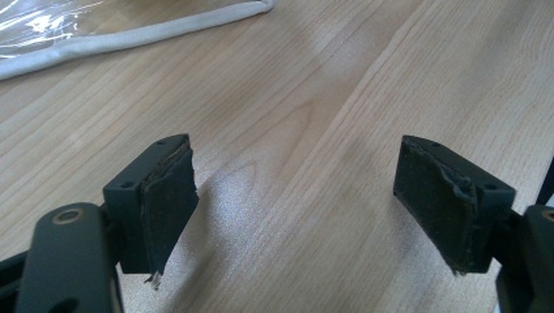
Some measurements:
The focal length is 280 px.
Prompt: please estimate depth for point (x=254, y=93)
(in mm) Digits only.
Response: 135

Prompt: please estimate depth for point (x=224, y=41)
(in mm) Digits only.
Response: 148

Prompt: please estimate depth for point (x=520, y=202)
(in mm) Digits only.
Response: 117

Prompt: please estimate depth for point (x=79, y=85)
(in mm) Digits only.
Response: 134

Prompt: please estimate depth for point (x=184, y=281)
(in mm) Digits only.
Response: 102

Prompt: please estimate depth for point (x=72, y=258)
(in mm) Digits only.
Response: 53

